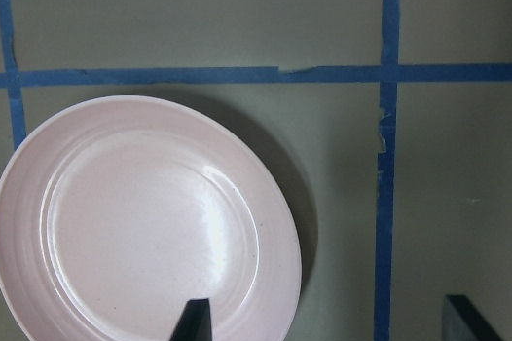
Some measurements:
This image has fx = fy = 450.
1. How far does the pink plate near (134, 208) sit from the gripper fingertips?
178 millimeters, roughly.
